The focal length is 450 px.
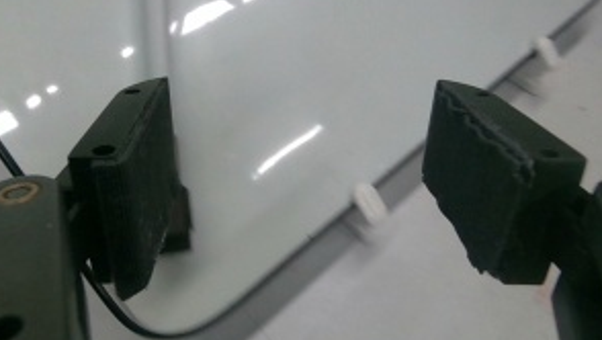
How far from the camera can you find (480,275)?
0.768ft

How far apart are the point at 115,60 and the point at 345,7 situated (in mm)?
114

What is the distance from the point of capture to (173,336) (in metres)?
0.174

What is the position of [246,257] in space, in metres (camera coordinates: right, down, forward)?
(-0.023, 0.037, 0.189)

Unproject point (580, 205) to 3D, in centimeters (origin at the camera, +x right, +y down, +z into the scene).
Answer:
(5.0, 0.6, 8.3)

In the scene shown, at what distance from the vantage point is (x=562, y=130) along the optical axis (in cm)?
29.5

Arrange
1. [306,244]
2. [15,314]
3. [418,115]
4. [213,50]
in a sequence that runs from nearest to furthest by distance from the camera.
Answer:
1. [15,314]
2. [213,50]
3. [306,244]
4. [418,115]

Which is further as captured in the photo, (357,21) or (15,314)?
(357,21)

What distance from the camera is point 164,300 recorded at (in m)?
0.172

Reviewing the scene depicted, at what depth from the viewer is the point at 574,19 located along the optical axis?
0.318 m

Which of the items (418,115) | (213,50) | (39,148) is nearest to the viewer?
(39,148)

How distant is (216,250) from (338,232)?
0.081 metres

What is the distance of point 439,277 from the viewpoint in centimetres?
23.2

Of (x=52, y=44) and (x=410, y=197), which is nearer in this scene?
(x=52, y=44)

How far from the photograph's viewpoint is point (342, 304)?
8.68 inches

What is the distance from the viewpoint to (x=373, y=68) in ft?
0.740

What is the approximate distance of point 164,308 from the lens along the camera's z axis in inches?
6.79

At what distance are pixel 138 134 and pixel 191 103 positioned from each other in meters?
0.096

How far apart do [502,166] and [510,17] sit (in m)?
0.235

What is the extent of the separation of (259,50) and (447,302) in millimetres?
152

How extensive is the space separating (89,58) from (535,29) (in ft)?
0.890

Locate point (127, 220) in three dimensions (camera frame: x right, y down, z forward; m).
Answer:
(-0.032, 0.009, 0.080)

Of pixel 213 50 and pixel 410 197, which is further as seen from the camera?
pixel 410 197
